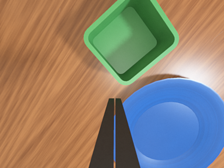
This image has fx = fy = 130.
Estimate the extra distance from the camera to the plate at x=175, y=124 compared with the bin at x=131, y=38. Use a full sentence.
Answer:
The plate at x=175, y=124 is farther from the camera than the bin at x=131, y=38 by 0.045 m.
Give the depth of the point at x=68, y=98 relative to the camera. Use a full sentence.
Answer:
In this image, the depth of the point at x=68, y=98 is roughly 0.248 m.
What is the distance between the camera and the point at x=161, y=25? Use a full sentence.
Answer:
The range from the camera to the point at x=161, y=25 is 0.174 m.
